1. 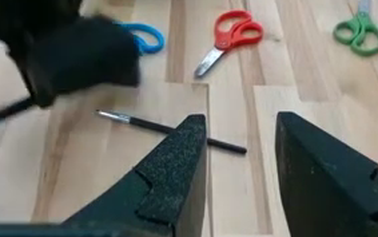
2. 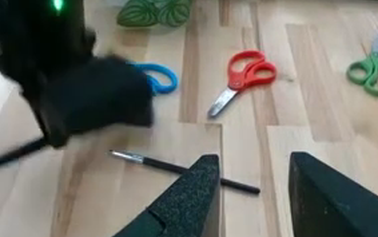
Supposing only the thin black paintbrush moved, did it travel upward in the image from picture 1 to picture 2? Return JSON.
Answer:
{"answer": "no"}
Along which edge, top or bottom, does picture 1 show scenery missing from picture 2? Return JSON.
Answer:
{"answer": "bottom"}
